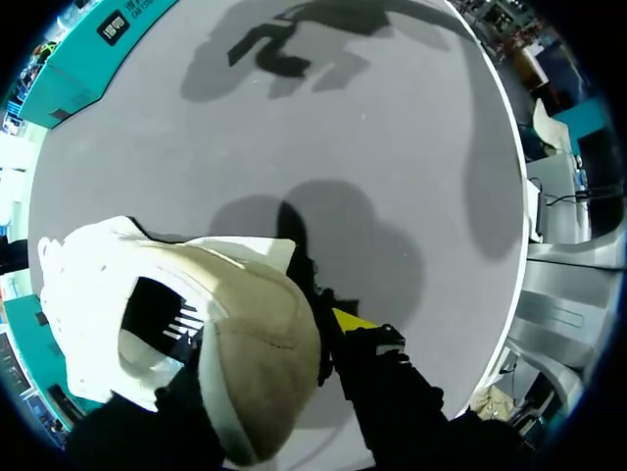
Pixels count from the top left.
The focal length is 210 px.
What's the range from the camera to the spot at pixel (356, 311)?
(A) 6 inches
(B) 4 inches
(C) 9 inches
(A) 6 inches
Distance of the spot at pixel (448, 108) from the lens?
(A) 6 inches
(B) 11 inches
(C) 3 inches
(A) 6 inches
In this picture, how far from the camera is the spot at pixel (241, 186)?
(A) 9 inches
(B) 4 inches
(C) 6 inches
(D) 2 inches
(C) 6 inches
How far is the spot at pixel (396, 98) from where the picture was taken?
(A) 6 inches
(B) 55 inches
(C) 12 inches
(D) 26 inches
(A) 6 inches
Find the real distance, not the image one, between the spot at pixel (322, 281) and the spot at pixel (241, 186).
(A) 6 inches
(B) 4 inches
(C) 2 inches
(B) 4 inches
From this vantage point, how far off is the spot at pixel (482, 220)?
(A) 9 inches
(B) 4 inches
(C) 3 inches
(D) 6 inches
(D) 6 inches
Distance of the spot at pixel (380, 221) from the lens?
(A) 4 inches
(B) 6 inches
(B) 6 inches
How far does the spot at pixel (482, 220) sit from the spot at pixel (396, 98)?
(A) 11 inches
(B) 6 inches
(B) 6 inches
